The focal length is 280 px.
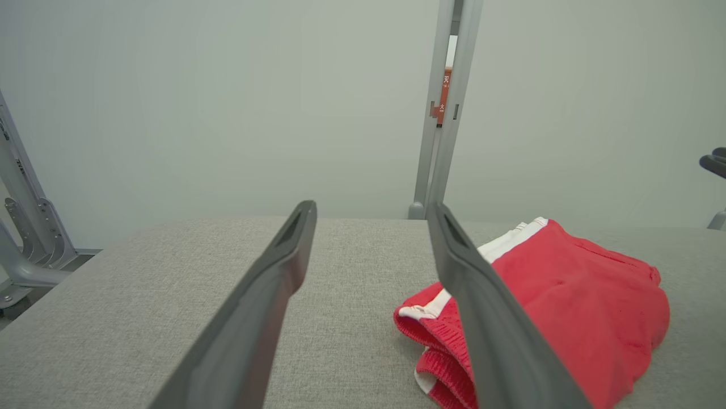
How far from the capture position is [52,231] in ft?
2.375

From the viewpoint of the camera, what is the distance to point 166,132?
0.643 metres

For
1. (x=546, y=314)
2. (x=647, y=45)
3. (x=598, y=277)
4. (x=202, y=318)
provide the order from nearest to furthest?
(x=546, y=314), (x=202, y=318), (x=598, y=277), (x=647, y=45)

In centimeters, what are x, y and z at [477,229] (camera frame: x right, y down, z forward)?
(17.4, 5.2, 41.8)

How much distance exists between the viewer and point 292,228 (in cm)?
9.1

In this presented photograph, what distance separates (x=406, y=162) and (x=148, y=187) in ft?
2.170

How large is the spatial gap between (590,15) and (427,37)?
0.339m

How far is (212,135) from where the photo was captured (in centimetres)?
65.1

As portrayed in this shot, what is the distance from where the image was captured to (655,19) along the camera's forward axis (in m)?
0.554

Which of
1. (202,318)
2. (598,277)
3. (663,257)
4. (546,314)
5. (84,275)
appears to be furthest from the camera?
(663,257)

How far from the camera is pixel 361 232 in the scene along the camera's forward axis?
0.390 meters

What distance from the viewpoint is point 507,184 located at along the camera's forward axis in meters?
0.718

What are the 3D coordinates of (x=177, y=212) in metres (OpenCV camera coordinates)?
(-0.495, 0.048, 0.737)

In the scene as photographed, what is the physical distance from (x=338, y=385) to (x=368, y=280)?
109 millimetres

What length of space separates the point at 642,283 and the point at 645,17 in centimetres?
64.0

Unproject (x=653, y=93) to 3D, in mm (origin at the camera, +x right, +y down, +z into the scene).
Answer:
(687, -239, 621)

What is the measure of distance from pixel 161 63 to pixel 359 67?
1.386 feet

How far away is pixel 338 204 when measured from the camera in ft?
2.440

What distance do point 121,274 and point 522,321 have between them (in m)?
0.392

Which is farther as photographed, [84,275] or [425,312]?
[84,275]

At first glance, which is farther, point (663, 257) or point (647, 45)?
point (647, 45)

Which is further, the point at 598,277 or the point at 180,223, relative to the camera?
the point at 180,223

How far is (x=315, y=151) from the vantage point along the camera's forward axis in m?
0.678
